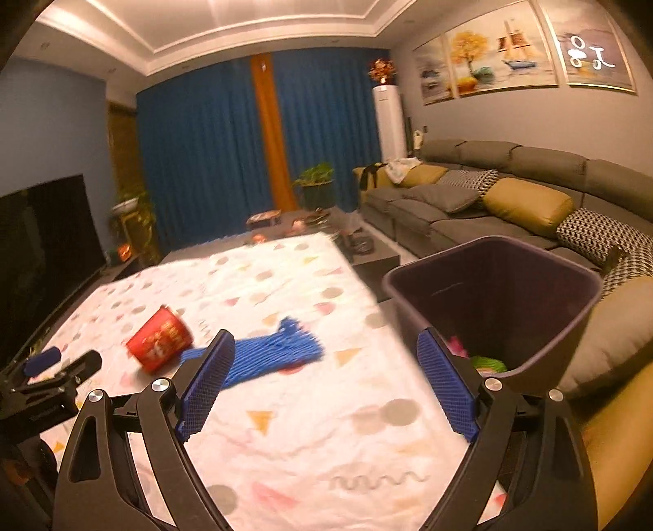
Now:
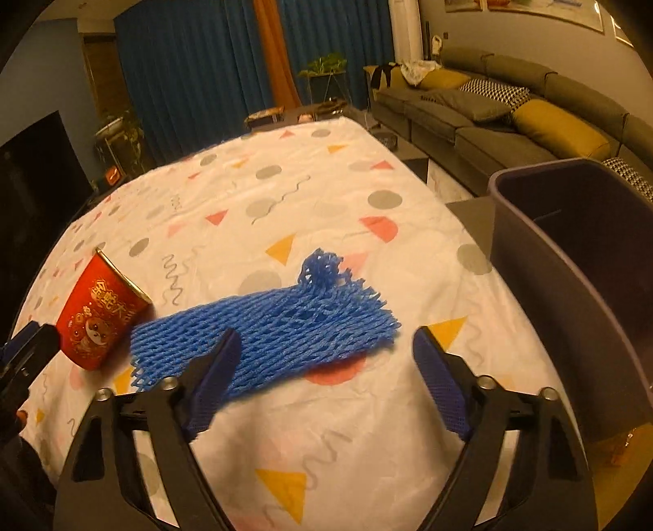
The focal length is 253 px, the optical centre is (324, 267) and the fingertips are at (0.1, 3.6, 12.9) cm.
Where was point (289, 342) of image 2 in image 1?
[268, 356]
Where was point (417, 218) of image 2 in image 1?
[348, 302]
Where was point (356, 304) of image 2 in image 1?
[303, 341]
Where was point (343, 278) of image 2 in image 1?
[299, 330]
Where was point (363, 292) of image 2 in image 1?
[309, 337]
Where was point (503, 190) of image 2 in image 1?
[396, 281]
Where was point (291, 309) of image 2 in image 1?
[271, 343]
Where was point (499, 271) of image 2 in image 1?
[391, 326]
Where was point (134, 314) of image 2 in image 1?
[184, 344]
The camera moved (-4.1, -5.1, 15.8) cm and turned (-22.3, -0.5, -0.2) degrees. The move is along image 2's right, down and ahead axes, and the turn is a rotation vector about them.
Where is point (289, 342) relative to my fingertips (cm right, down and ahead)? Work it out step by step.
In image 1: (268, 356)
Lens distortion: small
With the camera's turn undone = (268, 356) rotated by (22.3, 0.5, 0.2) degrees = (273, 254)
Shift in y = 254 - 342 = -88 px
Pixels from centre = 254 - 267 = -13 px
Depth = (focal length × move down - pixels from centre × move ahead) / shift = (253 × (-5.1) - (-13) × 15.8) / (-88) = (-1290.3 - (-205.4)) / (-88) = -1084.9 / (-88) = 12.3 cm
Right of the camera ≈ -1.8 cm
Down from the camera ≈ 3.8 cm
From the fingertips = (right, down, depth) - fingertips = (-1.8, 3.8, 12.3) - (0.1, 3.6, 12.9) = (-1.9, 0.2, -0.6) cm
Between the fingers? yes
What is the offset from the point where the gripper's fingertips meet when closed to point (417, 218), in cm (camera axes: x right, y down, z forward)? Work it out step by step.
In image 1: (348, 302)
Lens distortion: too large to triangulate
Depth by eye ≈ 20.0 cm
Right of the camera ≈ 7.8 cm
Down from the camera ≈ -4.1 cm
From the fingertips = (right, down, depth) - fingertips = (7.8, -4.1, 20.0) - (0.1, 3.6, 12.9) = (7.7, -7.7, 7.1) cm
Between the fingers? no
